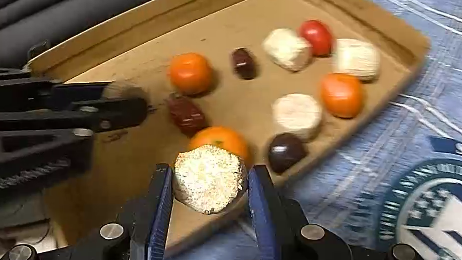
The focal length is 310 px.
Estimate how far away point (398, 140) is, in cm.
19.2
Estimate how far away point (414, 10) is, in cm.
29.5
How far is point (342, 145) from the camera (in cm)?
20.0
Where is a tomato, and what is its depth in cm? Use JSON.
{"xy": [313, 32], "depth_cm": 24.4}
